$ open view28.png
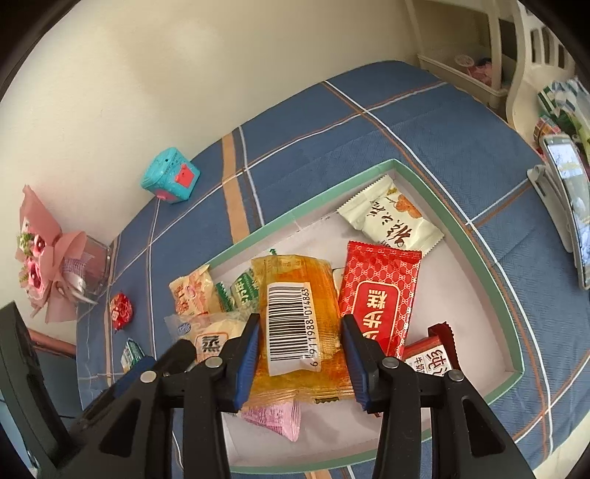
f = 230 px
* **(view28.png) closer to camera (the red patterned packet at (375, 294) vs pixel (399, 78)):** the red patterned packet at (375, 294)
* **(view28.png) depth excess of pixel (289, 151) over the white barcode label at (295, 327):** 0.195 metres
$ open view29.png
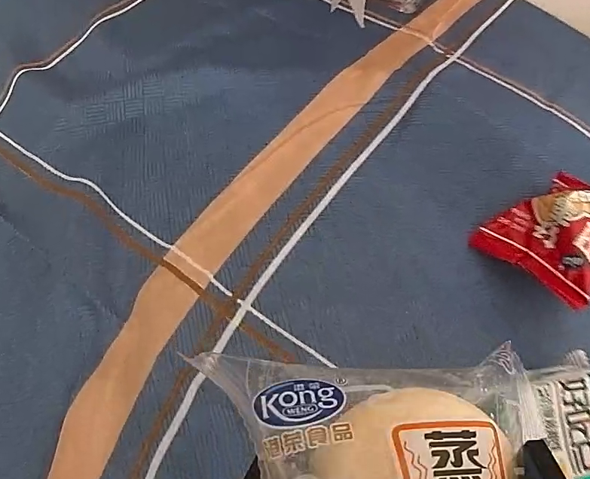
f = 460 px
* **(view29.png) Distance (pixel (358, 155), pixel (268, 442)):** 0.174 metres
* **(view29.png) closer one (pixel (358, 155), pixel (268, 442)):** pixel (268, 442)
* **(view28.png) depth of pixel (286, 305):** 0.110 metres
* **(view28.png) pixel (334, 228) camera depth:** 0.228 metres
